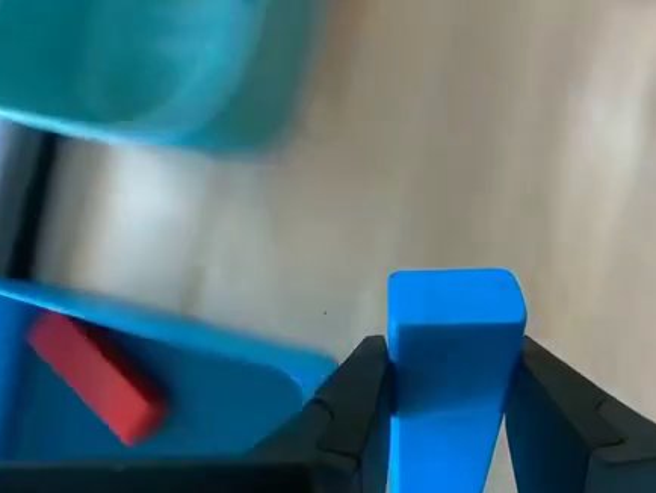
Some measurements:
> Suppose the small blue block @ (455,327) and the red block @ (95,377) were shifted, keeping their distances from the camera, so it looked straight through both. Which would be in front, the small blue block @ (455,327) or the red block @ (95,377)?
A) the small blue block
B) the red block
A
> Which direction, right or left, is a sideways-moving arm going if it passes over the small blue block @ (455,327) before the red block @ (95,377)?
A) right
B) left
B
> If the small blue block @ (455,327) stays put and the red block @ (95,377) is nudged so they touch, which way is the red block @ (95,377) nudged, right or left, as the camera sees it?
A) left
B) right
B
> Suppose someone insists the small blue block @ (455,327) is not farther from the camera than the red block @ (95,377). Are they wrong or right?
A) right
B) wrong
A
